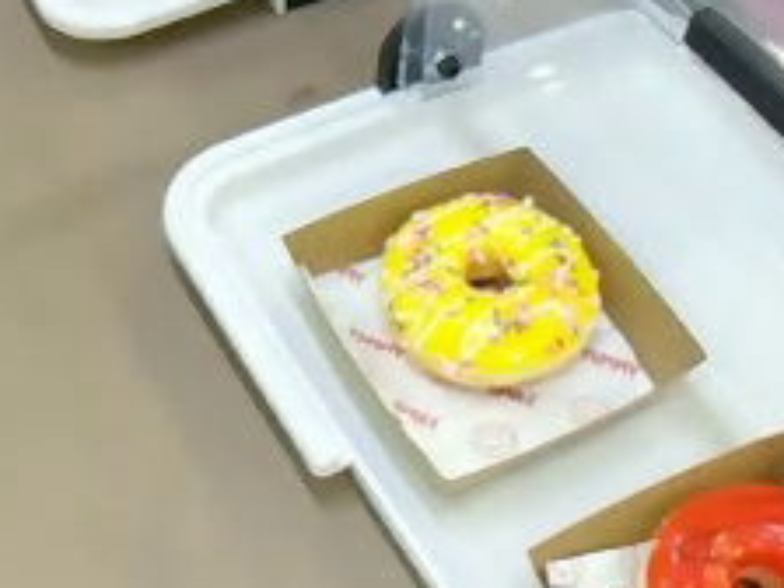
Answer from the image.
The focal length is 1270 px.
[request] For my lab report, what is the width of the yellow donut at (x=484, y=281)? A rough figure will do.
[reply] That'd be about 9 centimeters.
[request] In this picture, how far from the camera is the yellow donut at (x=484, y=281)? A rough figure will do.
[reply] Depth: 55 centimeters.
